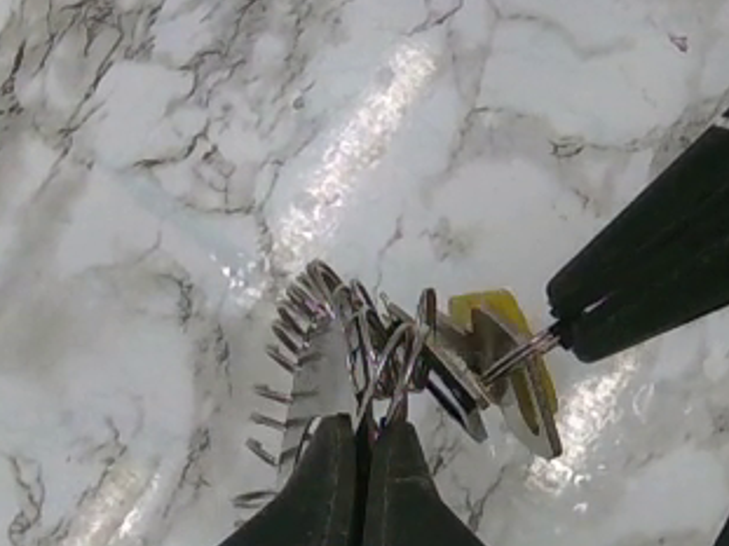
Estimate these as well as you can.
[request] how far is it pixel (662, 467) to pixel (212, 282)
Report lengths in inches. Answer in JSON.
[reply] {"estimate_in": 6.8}
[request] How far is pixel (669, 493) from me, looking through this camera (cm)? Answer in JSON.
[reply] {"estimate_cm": 32.1}
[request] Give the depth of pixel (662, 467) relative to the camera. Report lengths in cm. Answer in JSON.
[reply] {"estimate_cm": 32.3}
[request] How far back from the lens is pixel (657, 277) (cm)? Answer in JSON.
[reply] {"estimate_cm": 10.4}
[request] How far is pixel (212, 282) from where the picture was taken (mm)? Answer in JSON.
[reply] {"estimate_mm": 321}
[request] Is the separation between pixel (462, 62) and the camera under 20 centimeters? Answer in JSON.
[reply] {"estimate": false}
